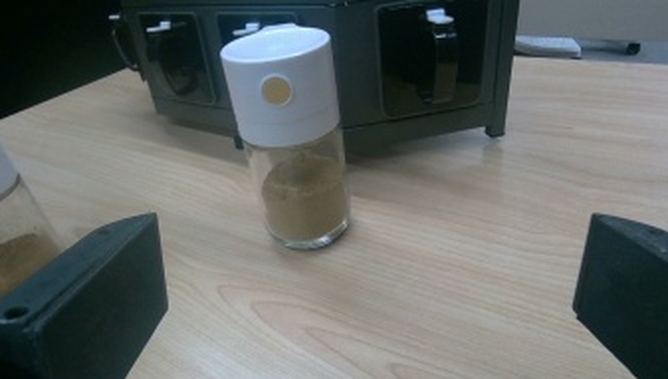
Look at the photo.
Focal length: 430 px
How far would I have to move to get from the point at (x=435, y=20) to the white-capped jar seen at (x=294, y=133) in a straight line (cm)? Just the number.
14.0
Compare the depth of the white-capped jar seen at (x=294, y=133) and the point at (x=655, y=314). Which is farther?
white-capped jar seen at (x=294, y=133)
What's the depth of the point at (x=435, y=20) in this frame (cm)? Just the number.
29.9
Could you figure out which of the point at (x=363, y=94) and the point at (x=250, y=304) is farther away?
point at (x=363, y=94)
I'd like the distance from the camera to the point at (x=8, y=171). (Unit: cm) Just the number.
23.7
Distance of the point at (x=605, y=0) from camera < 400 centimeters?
Yep.
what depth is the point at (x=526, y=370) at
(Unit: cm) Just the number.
20.3
